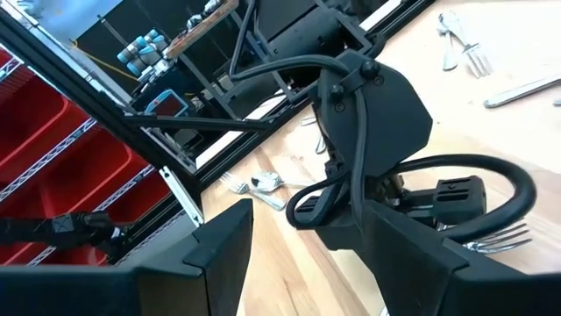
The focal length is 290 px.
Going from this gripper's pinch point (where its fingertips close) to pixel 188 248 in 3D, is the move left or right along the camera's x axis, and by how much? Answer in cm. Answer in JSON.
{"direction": "left", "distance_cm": 3.2}

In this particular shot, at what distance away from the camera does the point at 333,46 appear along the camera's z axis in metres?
0.237

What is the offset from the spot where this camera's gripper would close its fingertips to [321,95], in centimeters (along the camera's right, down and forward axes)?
(1.4, -5.9, 7.0)

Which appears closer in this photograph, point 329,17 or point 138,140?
point 329,17

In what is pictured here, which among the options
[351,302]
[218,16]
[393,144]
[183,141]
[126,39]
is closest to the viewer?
[393,144]

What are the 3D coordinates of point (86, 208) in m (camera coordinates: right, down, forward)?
(-1.048, 0.262, 1.506)

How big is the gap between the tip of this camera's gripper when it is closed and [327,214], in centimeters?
12.5

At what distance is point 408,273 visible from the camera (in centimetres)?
7.3

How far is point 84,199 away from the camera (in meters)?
1.484

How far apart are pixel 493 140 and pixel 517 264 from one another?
154 millimetres

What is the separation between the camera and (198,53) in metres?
3.398

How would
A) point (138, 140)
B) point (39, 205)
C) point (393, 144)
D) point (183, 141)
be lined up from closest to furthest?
point (393, 144)
point (138, 140)
point (39, 205)
point (183, 141)

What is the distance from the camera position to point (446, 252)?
0.066 meters

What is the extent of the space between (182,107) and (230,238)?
8.692ft

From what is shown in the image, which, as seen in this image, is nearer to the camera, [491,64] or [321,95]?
[321,95]

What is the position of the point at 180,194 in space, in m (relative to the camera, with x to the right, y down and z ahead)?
(-0.216, 0.074, 0.603)

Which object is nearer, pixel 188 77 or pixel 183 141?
pixel 188 77

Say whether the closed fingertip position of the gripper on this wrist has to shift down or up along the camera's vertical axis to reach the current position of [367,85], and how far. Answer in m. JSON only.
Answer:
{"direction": "up", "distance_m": 0.064}

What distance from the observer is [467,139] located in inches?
14.23

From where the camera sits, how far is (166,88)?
2477mm

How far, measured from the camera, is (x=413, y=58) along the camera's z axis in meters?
0.549

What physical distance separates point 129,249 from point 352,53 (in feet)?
2.364

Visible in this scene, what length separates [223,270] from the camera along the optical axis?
0.226 feet

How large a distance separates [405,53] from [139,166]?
1.407 m

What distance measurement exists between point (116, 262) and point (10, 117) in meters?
1.182

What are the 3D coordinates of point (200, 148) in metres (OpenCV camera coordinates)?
(-0.826, -0.108, 2.876)

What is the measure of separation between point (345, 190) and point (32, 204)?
6.230ft
